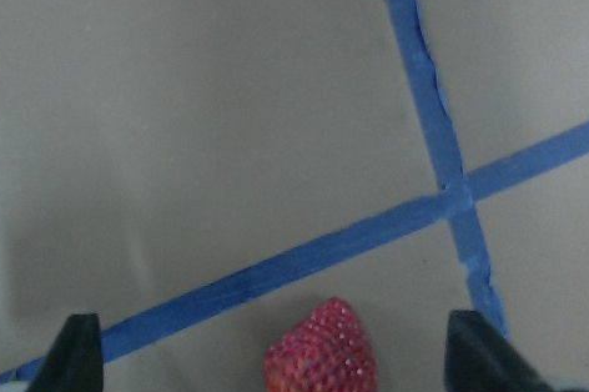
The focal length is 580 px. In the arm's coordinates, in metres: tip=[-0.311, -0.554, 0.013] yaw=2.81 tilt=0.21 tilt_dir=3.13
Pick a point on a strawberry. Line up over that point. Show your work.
Strawberry: at (318, 370)
Where the gripper would land: (262, 313)
Error right in the image ≈ 0.009 m
Error up in the image ≈ -0.008 m
Image right, in the arm's axes = (cos(yaw), sin(yaw)) = (cos(2.81), sin(2.81)) = (-0.946, 0.326)
Image up, in the arm's axes = (-sin(yaw), cos(yaw)) = (-0.326, -0.946)
Move = error right × image right + error up × image up = 0.009 × (-0.946, 0.326) + (-0.008) × (-0.326, -0.946) = (-0.006, 0.011) m
Goal = tip + move = (-0.311, -0.554) + (-0.006, 0.011) = (-0.317, -0.543) m
Length of the move = √((-0.006)² + 0.011²) = 0.013 m
Lined up to begin with (within 0.02 m)? 0.013 < 0.02, so yes
